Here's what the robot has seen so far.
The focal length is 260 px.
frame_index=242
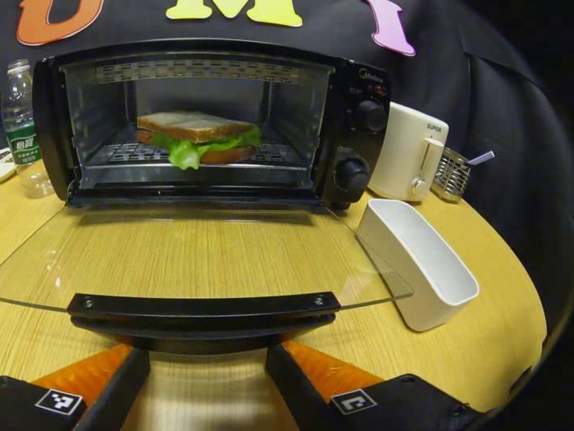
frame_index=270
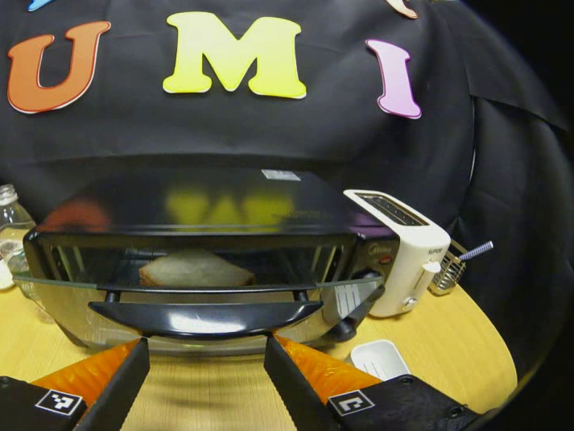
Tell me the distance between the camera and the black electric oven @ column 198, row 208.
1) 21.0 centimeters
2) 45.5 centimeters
1

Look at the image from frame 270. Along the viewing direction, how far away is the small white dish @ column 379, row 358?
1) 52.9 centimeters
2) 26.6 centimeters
2

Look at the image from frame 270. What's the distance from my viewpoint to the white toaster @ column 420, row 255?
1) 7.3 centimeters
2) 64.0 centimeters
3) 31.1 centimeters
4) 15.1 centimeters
3

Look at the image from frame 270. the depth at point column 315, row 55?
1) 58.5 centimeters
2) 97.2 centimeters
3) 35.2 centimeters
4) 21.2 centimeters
1

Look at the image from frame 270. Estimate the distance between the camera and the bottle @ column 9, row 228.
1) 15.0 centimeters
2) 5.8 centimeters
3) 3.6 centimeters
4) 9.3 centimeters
1

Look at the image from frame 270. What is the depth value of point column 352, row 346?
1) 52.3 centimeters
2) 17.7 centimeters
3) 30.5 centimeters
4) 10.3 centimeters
3

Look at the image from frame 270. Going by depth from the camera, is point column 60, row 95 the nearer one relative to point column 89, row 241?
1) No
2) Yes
1

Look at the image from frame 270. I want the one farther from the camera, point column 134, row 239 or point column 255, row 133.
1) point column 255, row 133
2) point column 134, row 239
1

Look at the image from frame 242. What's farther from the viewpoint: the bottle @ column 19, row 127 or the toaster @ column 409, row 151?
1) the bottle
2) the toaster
2

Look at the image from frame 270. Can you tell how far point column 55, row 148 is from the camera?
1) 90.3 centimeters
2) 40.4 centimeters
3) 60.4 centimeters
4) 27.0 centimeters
2

